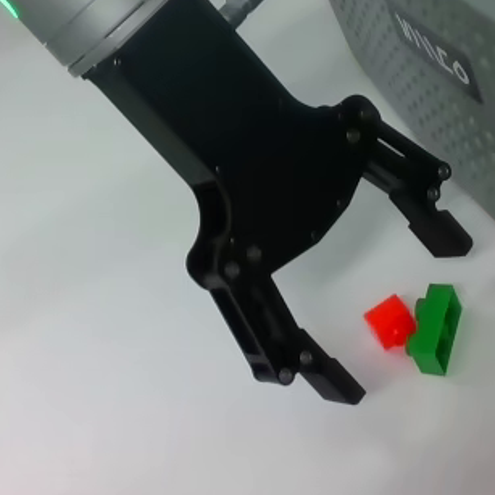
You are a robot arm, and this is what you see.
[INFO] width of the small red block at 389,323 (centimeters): 1.6
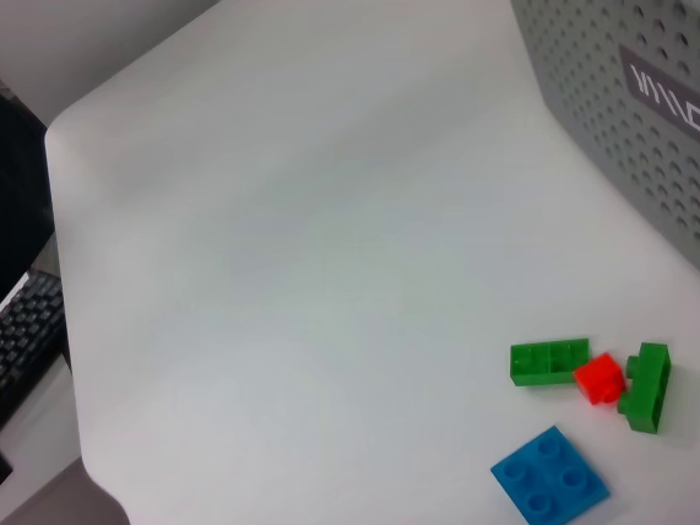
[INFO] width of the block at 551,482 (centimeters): 3.1
